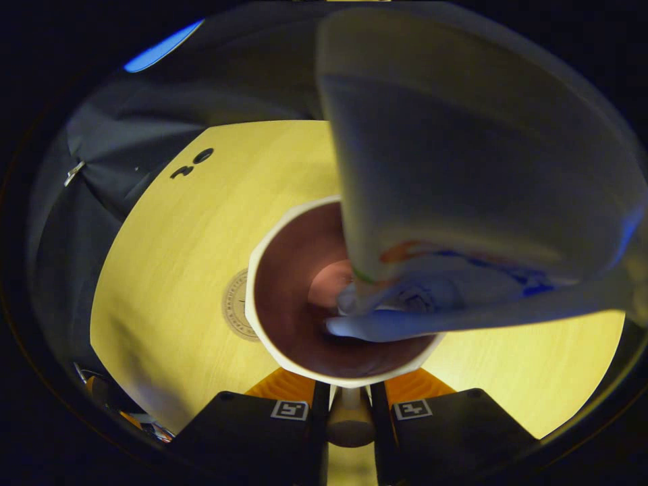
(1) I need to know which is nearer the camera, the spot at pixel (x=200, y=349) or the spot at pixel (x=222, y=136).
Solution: the spot at pixel (x=200, y=349)
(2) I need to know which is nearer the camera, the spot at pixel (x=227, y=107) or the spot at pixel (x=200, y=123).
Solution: the spot at pixel (x=227, y=107)
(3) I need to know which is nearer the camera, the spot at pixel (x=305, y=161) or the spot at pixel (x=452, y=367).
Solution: the spot at pixel (x=452, y=367)
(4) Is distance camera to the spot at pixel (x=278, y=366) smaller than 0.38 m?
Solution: yes
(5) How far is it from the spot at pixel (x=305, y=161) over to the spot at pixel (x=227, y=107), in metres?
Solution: 0.273 m
